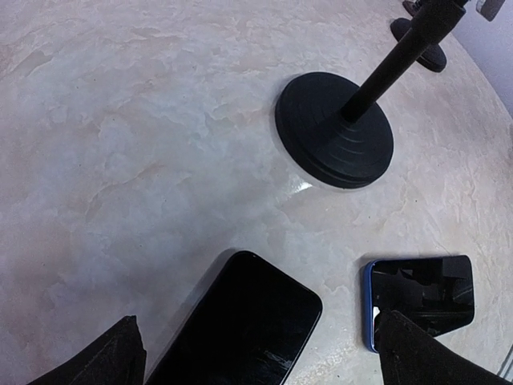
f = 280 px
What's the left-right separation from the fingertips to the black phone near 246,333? 0.8 cm left
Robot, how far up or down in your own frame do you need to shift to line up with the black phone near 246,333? 5.6 cm down
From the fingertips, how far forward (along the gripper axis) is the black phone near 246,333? 4.0 cm
